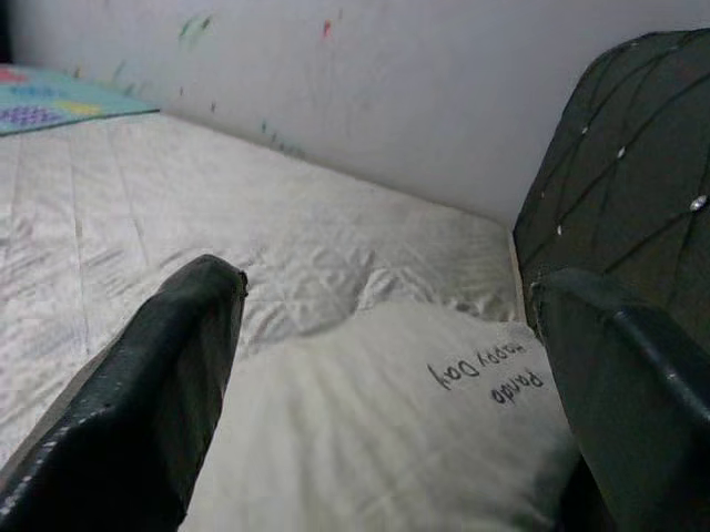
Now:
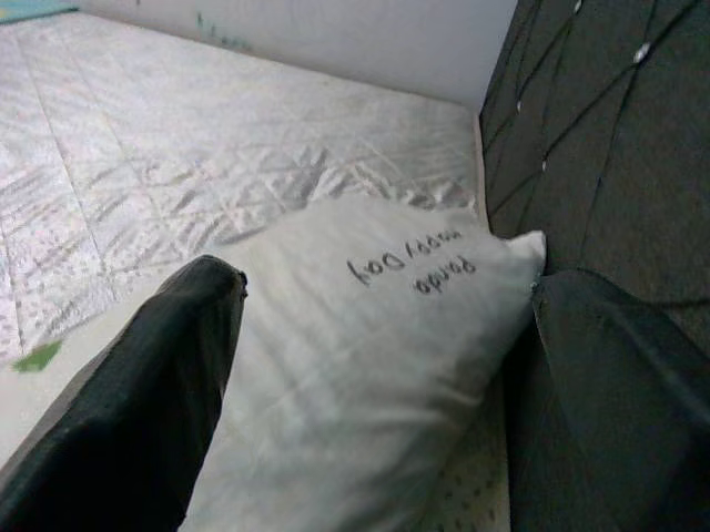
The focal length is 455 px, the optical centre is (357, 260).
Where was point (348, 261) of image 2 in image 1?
[428, 364]
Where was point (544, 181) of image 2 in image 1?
hidden
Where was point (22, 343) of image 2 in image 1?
hidden
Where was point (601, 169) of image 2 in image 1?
[665, 300]
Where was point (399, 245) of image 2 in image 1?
[471, 353]
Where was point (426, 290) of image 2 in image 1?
[501, 401]
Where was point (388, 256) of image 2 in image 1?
[463, 363]
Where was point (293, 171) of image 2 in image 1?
[345, 269]
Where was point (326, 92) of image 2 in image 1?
[373, 199]
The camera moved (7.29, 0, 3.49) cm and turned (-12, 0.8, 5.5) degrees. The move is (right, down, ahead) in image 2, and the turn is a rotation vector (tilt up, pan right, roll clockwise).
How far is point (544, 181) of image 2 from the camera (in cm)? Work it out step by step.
In image 1: hidden, so can't triangulate
Depth by eye ~ 56.0 cm
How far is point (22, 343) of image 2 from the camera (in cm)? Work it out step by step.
In image 1: hidden, so can't triangulate
Depth by eye ~ 47.3 cm
